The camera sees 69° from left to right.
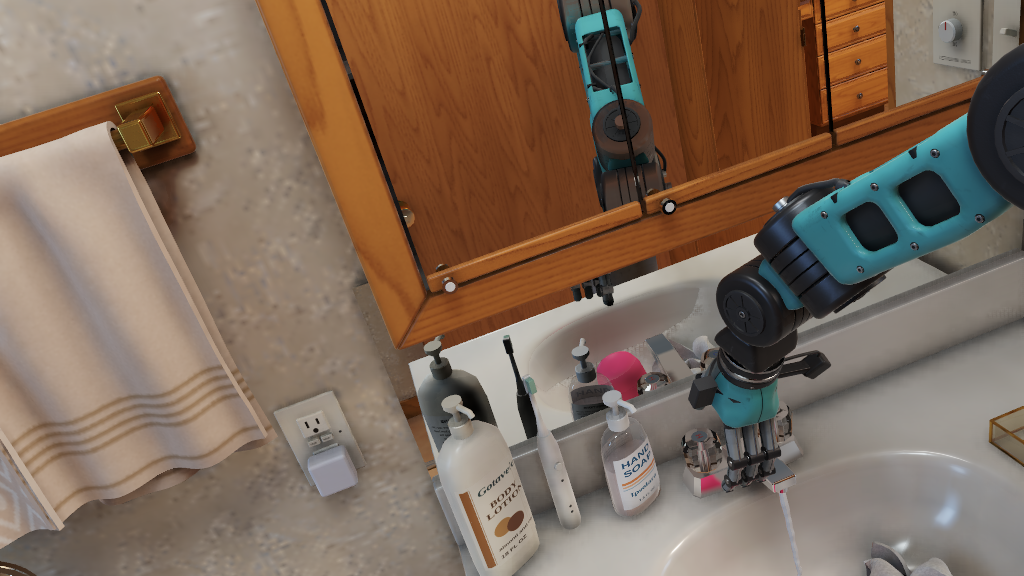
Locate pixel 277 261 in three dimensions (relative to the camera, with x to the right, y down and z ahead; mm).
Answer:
(-258, -29, 826)

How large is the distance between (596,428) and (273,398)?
416 millimetres

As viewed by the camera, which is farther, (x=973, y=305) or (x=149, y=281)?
(x=973, y=305)

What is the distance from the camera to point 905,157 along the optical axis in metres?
0.463

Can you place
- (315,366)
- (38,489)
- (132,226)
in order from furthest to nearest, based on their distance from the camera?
(315,366), (38,489), (132,226)

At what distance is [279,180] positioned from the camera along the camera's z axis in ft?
2.598

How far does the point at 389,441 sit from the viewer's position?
3.128 ft

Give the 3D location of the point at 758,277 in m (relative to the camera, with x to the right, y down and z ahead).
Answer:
(0.206, -0.009, 0.627)

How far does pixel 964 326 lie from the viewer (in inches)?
43.36

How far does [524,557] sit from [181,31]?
720mm

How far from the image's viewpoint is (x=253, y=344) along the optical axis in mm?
856

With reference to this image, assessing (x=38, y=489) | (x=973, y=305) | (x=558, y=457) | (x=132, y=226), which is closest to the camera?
(x=132, y=226)

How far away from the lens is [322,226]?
82.3cm

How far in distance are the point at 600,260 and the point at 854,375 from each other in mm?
527

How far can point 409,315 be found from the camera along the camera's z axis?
751 millimetres

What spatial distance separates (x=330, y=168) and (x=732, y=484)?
1.657 ft

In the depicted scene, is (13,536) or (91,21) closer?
(91,21)

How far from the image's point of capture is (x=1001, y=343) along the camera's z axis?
3.582ft

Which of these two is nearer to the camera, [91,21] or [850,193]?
[850,193]

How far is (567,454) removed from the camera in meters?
1.009

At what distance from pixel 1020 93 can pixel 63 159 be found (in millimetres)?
699

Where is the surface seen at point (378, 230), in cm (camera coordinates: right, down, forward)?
(-12.6, -5.4, 70.8)

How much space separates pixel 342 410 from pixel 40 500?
319 mm
